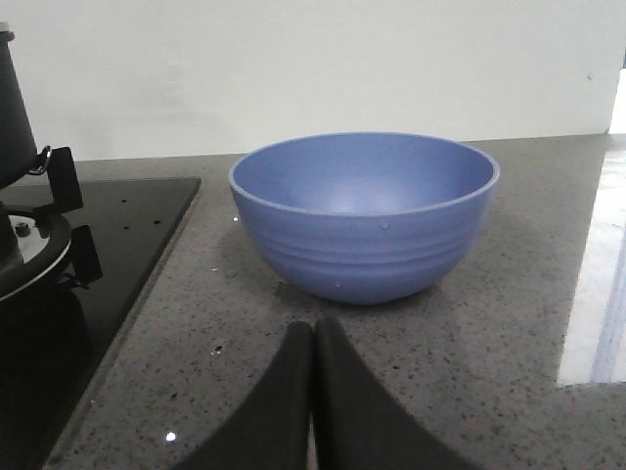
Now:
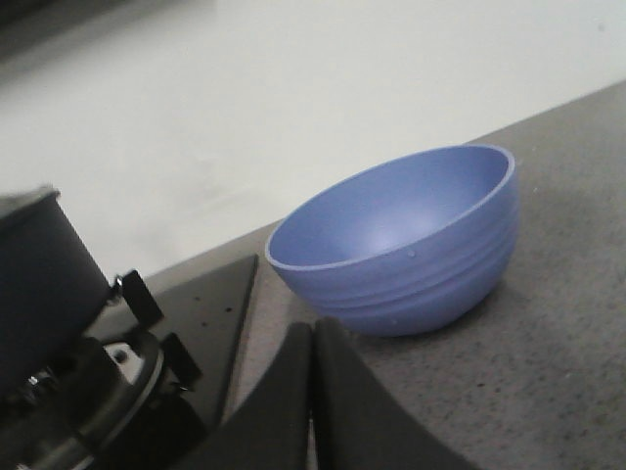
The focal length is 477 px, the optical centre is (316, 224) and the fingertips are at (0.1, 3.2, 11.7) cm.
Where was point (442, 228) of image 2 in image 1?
[418, 211]
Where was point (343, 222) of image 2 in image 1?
[310, 176]
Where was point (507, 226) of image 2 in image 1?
[472, 230]
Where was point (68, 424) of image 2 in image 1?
out of view
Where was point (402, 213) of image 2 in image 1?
[370, 187]
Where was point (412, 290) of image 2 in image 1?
[369, 260]
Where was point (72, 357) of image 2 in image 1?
out of view
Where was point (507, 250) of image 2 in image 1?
[462, 252]
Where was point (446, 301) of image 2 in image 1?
[393, 280]
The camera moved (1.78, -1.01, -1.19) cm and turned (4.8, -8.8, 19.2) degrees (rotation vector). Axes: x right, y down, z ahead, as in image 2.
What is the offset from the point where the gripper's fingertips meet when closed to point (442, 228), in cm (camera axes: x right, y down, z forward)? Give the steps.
Same point in image 1: (418, 211)
Lens distortion: small
With the camera's turn undone = (418, 211) rotated by (-4.8, 8.8, -19.2) degrees = (492, 204)
Disparity in x = 492 - 442 = 50 px
Pixels from centre = 492 - 316 = 176 px
Depth = (focal length · move right - pixels from centre · move ahead) / disparity = (477 · 1.78 - 176 · (-1.19)) / 50 = (849.06 - (-209.44)) / 50 = 1058.5 / 50 = 21.2 cm
Right of the camera = (x - centre x) · depth / focal length = (442 - 316) · 21.2 / 477 = 5.6 cm
Down from the camera = (y - centre y) · depth / focal length = (228 - 224) · 21.2 / 477 = 0.2 cm
Offset = (right, down, depth) - fingertips = (5.6, 0.2, 21.2) - (0.1, 3.2, 11.7) = (5.5, -3.0, 9.5) cm
Would closing now pinch that exact spot? no
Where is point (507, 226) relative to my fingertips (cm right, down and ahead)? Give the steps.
Same point in image 1: (472, 230)
Lens distortion: small
With the camera's turn undone = (472, 230) rotated by (-4.8, 8.8, -19.2) degrees = (556, 203)
Disparity in x = 556 - 507 = 49 px
Pixels from centre = 556 - 316 = 240 px
Depth = (focal length · move right - pixels from centre · move ahead) / disparity = (477 · 1.78 - 240 · (-1.19)) / 49 = (849.06 - (-285.6)) / 49 = 1134.66 / 49 = 23.2 cm
Right of the camera = (x - centre x) · depth / focal length = (507 - 316) · 23.2 / 477 = 9.3 cm
Down from the camera = (y - centre y) · depth / focal length = (226 - 224) · 23.2 / 477 = 0.1 cm
Offset = (right, down, depth) - fingertips = (9.3, 0.1, 23.2) - (0.1, 3.2, 11.7) = (9.2, -3.1, 11.5) cm
Would closing now pinch that exact spot? no
